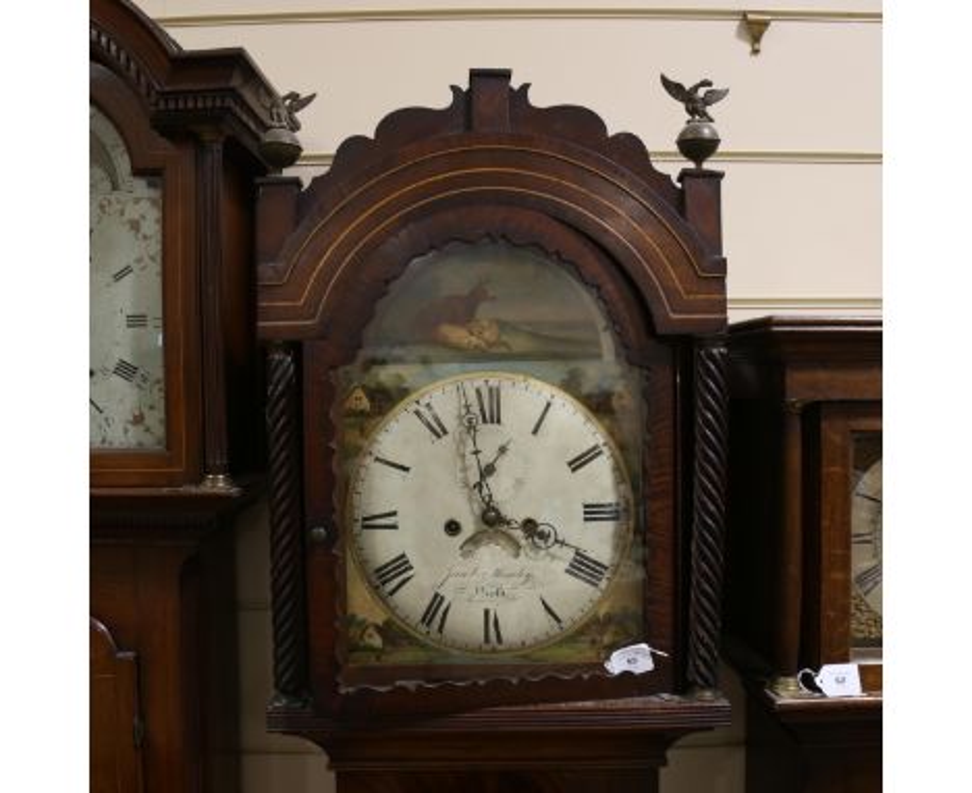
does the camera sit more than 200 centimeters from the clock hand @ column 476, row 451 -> No
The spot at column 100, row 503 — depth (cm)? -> 118.2 centimeters
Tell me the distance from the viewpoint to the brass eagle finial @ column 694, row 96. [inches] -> 45.0 inches
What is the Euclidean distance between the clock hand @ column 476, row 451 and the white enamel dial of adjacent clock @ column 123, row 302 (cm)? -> 44.4 centimeters
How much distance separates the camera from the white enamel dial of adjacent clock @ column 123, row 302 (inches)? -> 47.5 inches
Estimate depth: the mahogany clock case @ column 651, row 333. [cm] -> 112.9 centimeters
